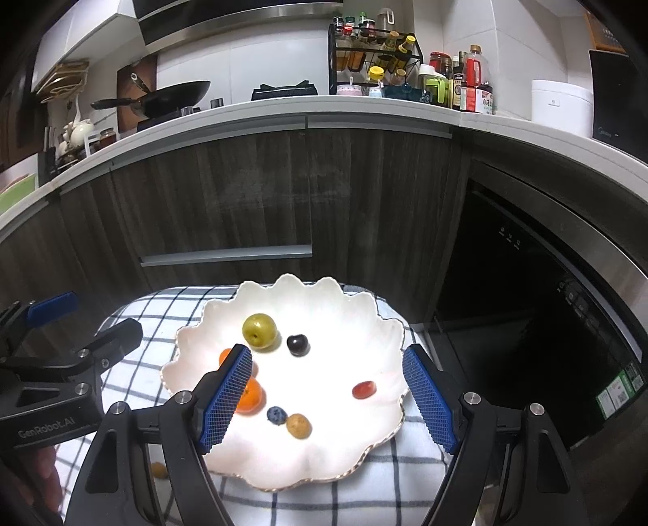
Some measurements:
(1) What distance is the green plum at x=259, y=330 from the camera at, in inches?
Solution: ~12 in
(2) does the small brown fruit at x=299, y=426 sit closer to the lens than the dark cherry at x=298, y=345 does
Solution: Yes
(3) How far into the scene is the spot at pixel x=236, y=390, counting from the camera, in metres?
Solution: ~0.10 m
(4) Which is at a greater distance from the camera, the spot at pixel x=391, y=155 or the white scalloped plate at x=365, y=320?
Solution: The spot at pixel x=391, y=155
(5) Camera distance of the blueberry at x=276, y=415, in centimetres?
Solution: ~24 cm
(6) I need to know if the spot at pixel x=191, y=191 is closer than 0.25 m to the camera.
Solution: No
